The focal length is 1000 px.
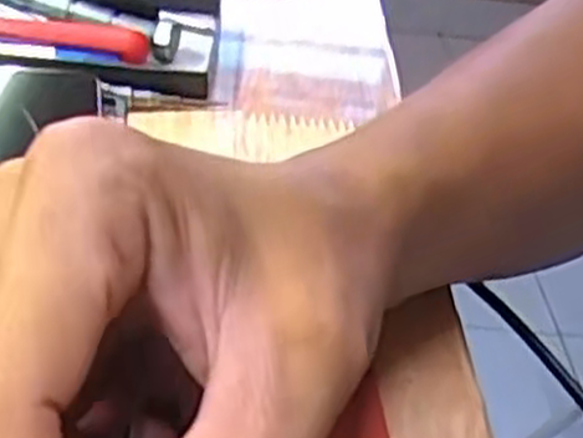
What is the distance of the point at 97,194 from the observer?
166mm

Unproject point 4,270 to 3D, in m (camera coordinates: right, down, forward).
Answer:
(-0.047, 0.008, 0.159)

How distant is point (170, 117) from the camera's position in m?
0.40

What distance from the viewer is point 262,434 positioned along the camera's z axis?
0.16 metres

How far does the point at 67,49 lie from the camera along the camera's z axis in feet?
1.30

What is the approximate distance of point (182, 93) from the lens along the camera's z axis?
39.9 cm

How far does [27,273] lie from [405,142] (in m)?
0.13

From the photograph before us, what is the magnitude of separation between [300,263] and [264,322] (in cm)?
1.6

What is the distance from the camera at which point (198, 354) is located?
7.12 inches

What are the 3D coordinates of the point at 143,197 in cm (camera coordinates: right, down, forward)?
(-2.6, -0.4, 17.0)

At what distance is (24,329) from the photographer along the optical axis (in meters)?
0.15

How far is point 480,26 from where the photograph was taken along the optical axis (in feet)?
1.72

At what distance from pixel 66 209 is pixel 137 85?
238 millimetres

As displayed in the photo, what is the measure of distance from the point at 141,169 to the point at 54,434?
0.05 metres

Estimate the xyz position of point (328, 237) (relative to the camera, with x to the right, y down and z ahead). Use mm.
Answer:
(7, 4, 195)

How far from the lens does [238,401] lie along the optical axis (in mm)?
166
